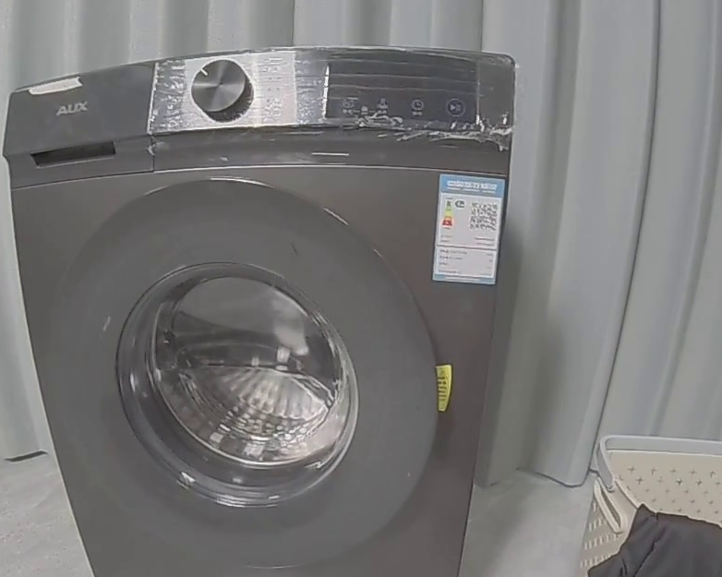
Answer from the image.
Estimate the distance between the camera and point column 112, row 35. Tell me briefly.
104.2 cm or so.
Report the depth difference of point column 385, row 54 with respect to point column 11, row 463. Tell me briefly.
That's about -69.2 cm.
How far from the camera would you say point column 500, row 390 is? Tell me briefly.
107.3 cm or so.
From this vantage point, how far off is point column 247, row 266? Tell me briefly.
I'd estimate 50.6 cm.
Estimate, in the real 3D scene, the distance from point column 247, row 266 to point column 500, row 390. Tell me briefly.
That's roughly 76.3 cm.
